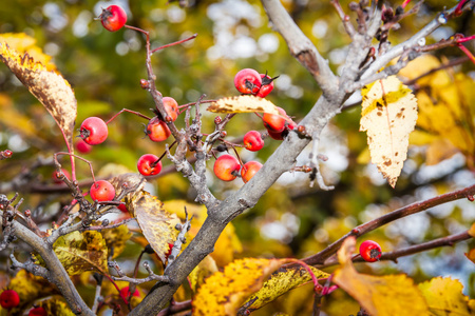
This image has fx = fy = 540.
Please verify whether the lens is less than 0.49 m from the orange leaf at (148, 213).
yep
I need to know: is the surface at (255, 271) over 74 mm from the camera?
yep
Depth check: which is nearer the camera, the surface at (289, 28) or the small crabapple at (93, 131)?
The surface at (289, 28).
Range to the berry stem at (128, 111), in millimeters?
196 mm.
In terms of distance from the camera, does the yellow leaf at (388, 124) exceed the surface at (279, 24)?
yep
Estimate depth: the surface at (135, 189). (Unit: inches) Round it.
I'd say 8 in.
